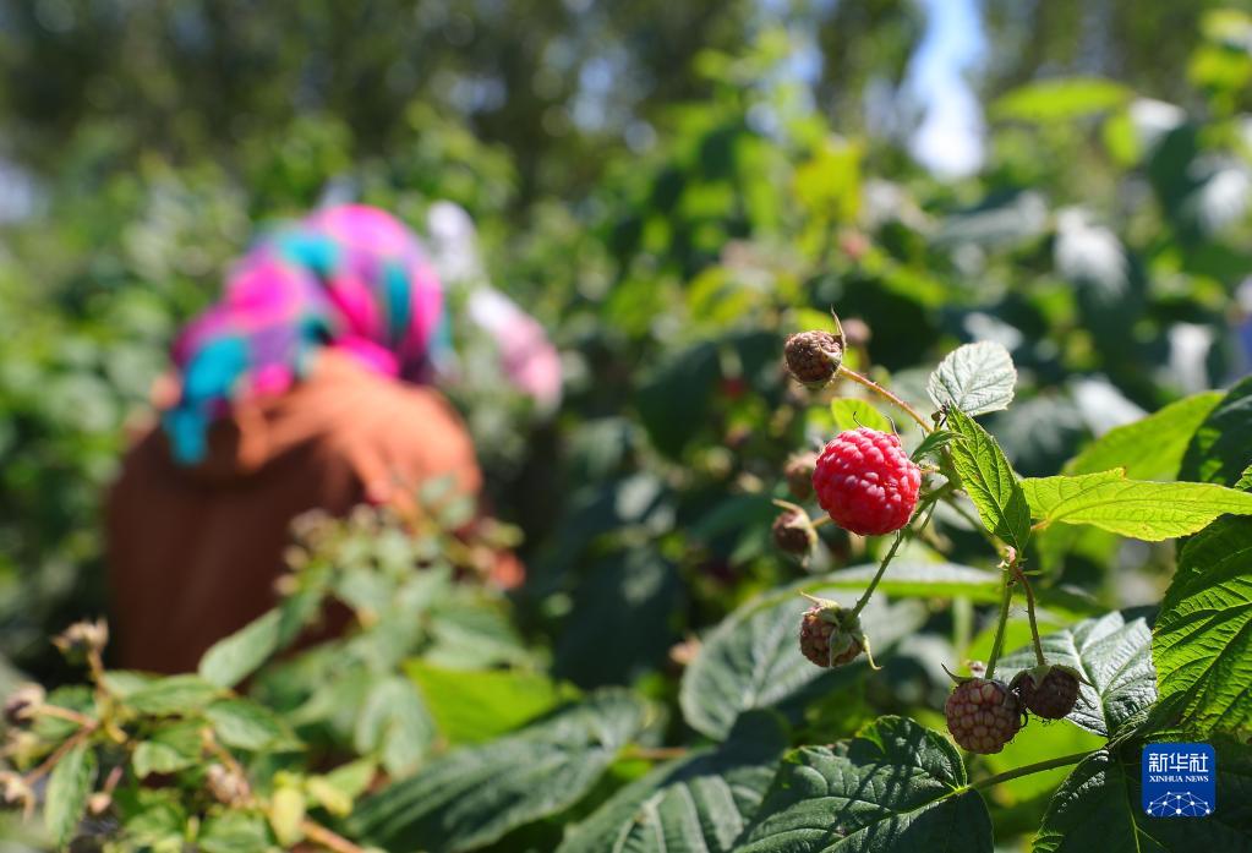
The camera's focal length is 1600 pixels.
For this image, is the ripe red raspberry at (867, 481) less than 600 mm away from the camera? yes
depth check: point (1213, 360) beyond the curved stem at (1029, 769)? yes
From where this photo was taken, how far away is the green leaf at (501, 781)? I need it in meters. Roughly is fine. approximately 0.38 m
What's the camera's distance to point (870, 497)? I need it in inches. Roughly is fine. approximately 11 in
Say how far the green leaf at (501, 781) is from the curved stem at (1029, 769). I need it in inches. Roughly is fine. approximately 6 in
